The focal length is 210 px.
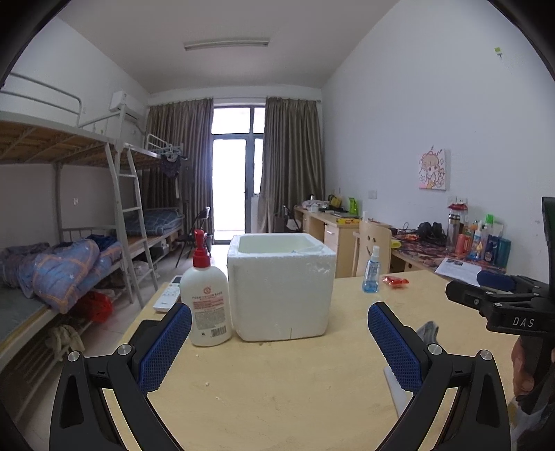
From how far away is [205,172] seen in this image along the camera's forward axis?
3.446 meters

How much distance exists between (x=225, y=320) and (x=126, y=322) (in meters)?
1.627

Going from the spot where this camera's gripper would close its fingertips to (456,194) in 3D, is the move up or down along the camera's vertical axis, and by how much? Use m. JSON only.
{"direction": "up", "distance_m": 0.348}

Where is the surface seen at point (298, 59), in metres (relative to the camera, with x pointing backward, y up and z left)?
(-2.409, 2.824, -0.310)

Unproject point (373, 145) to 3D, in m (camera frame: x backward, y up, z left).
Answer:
(-2.007, 1.060, -1.044)

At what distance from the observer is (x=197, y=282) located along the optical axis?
297 millimetres

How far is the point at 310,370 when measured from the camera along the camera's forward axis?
28.4 centimetres

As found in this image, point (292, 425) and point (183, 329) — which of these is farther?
point (292, 425)

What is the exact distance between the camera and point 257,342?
0.350 metres

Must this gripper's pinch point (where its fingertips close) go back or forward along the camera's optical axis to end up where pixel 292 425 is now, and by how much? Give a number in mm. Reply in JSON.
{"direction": "forward", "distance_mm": 55}

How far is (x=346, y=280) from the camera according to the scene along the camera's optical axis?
24.58 inches

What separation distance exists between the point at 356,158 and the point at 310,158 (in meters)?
1.300

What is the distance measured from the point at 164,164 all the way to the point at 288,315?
9.123 feet

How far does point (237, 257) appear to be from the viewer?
0.310m

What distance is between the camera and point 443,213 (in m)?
1.158

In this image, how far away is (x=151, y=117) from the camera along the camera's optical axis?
9.862 ft

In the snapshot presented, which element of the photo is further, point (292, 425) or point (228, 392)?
point (228, 392)

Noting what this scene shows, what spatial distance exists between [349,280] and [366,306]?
157 mm

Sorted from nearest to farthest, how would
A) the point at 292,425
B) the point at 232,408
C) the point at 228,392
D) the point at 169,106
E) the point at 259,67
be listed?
the point at 292,425 → the point at 232,408 → the point at 228,392 → the point at 259,67 → the point at 169,106

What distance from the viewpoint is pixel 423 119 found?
1.189 meters

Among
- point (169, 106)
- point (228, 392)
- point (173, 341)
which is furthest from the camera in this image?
point (169, 106)

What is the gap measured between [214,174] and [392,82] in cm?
318.6

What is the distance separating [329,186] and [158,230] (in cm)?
275.7

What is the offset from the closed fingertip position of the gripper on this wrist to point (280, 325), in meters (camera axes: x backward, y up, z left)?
(-0.216, -0.108, -0.003)

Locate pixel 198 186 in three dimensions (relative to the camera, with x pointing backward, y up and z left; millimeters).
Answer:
(-3454, 964, 1384)

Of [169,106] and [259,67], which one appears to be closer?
[259,67]

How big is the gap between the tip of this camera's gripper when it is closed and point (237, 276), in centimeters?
19.6
